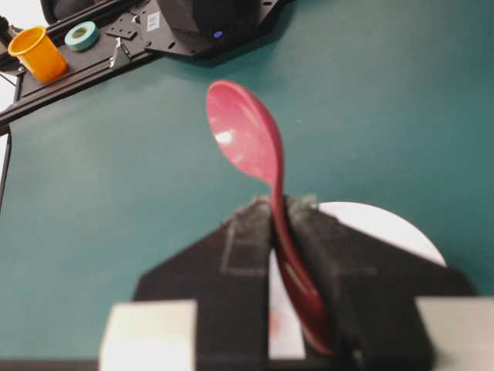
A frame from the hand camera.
Prompt: Width of the orange cup at (36, 52) please. No need to be exact.
Response: 0.05 m.

Prompt: Compute the real length of the orange cup at (36, 52). No need to be exact.
Response: 0.08 m.

Prompt: What's the length of the vector from the orange cup at (36, 52) to the tape roll at (81, 35)? No need to be exact.
Response: 0.10 m.

